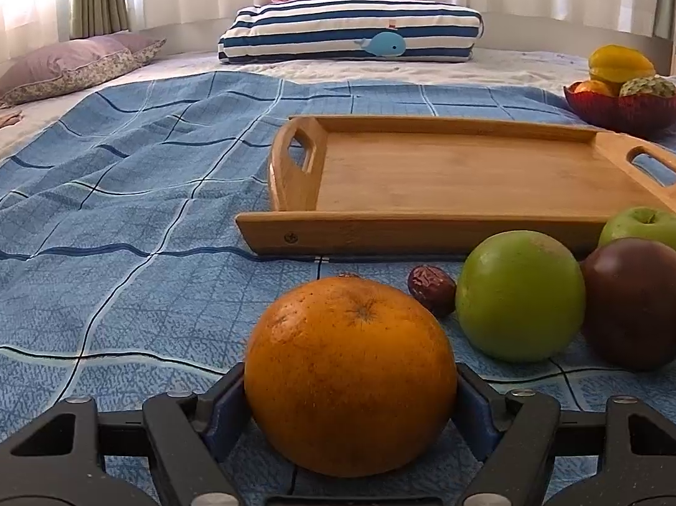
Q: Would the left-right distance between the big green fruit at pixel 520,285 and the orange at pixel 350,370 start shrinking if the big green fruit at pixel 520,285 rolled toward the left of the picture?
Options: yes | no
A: yes
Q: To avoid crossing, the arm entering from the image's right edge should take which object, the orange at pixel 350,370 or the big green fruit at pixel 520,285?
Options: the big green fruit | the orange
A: the big green fruit
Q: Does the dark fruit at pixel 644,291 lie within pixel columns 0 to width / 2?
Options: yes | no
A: no
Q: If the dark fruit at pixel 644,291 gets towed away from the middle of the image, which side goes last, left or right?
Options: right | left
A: left
